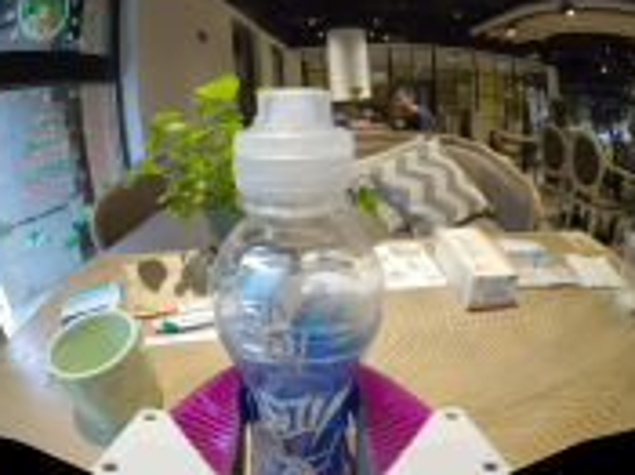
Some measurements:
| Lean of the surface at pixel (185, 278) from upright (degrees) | 64 |
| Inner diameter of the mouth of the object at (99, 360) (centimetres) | 9.2 |
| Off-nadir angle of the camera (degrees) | 67 |
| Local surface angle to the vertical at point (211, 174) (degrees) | 28 |
